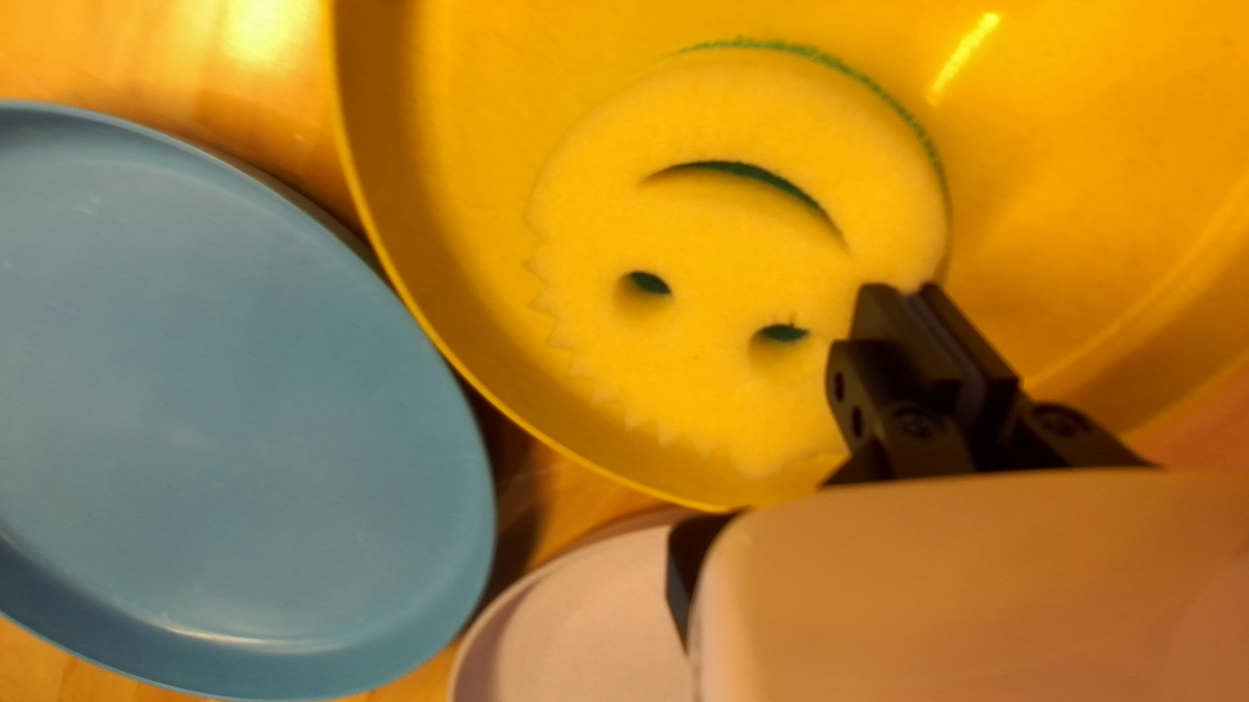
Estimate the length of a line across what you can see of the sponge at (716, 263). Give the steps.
Physical span ≈ 10.1 cm
Endpoints: (631, 428), (820, 63)
Span in pixels = √((820 − 631)² + (428 − 63)²) = 411 px
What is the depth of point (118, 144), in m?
0.205
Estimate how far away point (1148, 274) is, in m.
0.191
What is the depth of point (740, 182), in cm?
15.1
